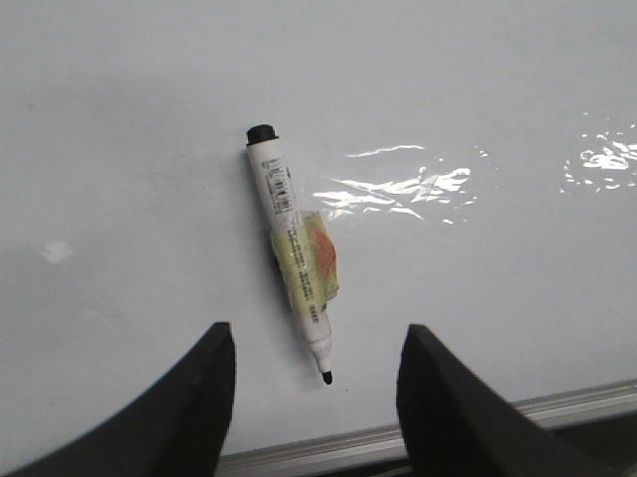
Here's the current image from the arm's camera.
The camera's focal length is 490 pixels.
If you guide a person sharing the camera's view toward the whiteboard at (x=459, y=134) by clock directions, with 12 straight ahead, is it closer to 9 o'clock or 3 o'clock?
3 o'clock
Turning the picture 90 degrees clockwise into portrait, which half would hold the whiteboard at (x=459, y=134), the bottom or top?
bottom
